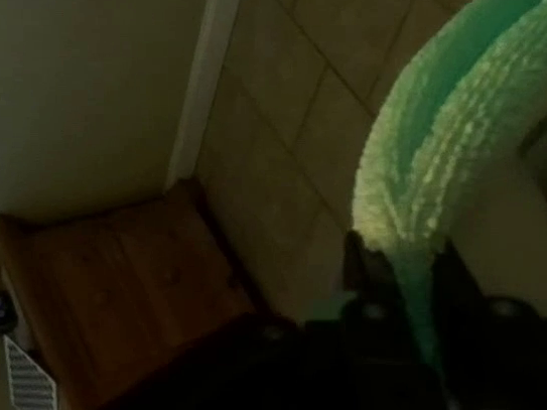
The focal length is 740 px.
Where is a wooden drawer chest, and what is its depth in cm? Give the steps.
Location: (114, 289)
Endpoints: (27, 323), (217, 239)
Size in pixels = √((217 - 27)² + (323 - 239)²) = 208 px
Actual size ≈ 65.4 cm
Distance from the camera = focal length · actual size / size in pixels = 740 · 65.4 / 208 = 232.7 cm
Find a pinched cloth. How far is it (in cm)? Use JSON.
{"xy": [506, 47], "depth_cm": 16.9}
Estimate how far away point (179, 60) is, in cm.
215.4
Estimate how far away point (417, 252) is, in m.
0.152
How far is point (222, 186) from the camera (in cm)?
240.2
